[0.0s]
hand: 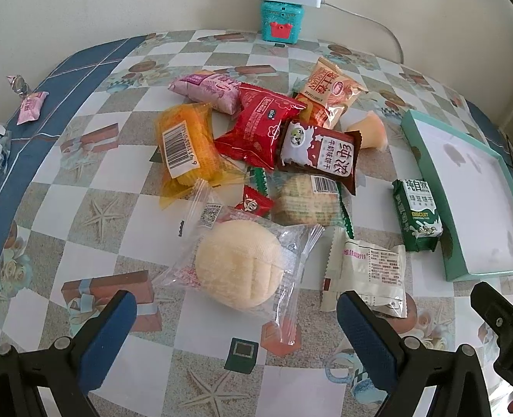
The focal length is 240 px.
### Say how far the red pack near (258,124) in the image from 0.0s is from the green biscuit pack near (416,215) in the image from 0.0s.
roughly 6.6 inches

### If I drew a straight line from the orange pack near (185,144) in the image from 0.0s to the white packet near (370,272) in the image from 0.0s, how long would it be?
roughly 7.0 inches

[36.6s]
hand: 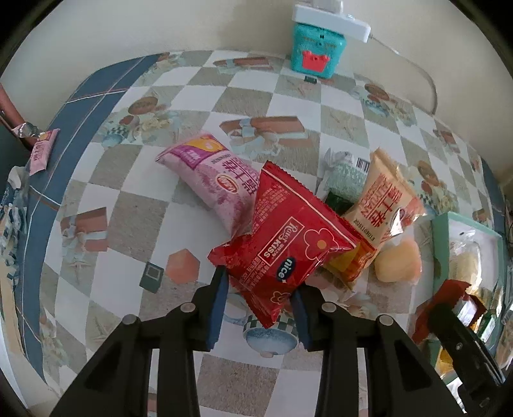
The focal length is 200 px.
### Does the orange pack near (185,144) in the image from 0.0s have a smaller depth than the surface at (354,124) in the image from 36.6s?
yes

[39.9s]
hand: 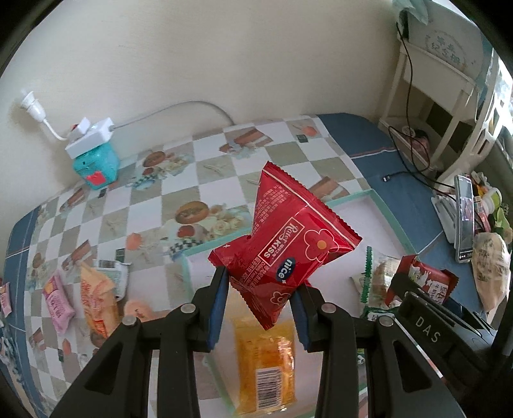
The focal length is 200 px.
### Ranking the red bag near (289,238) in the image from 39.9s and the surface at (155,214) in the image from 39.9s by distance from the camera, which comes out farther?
the surface at (155,214) in the image from 39.9s

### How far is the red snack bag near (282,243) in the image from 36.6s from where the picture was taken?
roughly 4.0 inches

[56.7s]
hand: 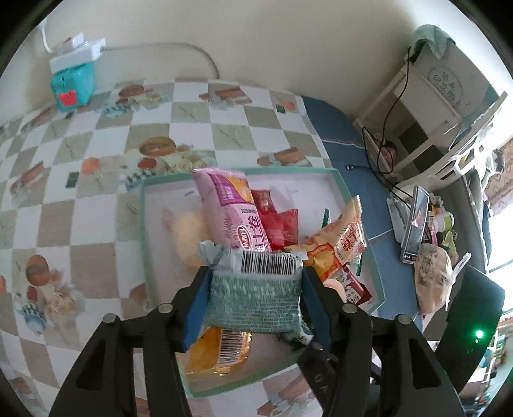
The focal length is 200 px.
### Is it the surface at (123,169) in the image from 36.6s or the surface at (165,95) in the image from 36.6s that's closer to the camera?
the surface at (123,169) in the image from 36.6s

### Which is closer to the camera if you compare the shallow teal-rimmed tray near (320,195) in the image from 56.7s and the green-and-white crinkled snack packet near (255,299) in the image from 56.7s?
the green-and-white crinkled snack packet

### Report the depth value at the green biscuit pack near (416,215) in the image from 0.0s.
roughly 7.3 inches

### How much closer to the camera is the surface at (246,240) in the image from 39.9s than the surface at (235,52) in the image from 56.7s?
7.1 inches

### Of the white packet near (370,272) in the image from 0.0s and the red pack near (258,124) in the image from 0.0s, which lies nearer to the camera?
the white packet

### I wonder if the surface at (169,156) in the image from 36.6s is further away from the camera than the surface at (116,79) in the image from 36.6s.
no

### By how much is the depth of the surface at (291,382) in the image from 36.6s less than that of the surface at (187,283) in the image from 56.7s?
2.3 inches

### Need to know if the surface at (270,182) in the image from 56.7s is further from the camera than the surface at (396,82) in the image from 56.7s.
no

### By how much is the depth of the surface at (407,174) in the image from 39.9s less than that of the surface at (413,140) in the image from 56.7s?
9.2 inches

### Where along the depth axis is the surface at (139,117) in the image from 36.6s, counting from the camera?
roughly 8.2 inches

